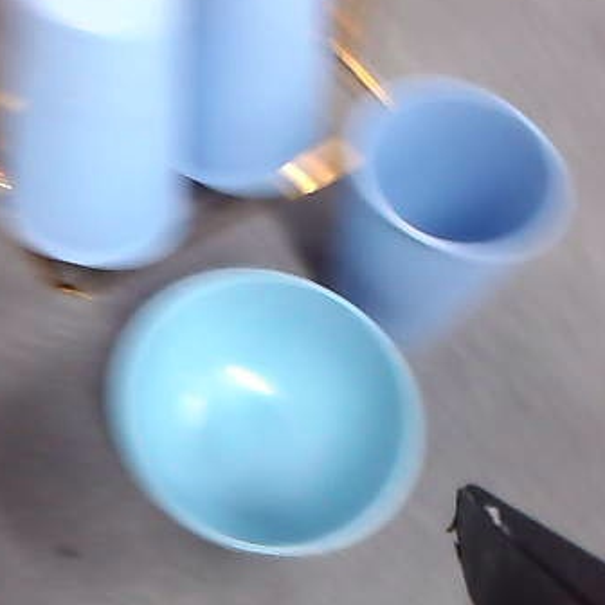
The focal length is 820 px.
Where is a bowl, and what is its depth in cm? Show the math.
Location: (263, 407)
Edge pixels: (249, 549), (280, 272)
Apparent span = √((280 − 249)² + (549 − 272)²) = 279 px
Real span ≈ 11.6 cm
Distance from the camera = focal length × real span ÷ apparent span = 820 × 11.6 ÷ 279 = 34.1 cm
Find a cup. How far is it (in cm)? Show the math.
Location: (456, 197)
Edge pixels: (332, 278), (525, 115)
Apparent span = √((525 − 332)² + (278 − 115)²) = 253 px
Real span ≈ 10.9 cm
Distance from the camera = focal length × real span ÷ apparent span = 820 × 10.9 ÷ 253 = 35.3 cm
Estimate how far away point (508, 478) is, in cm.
37.9
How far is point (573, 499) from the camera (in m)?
0.38
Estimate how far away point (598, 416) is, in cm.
39.7
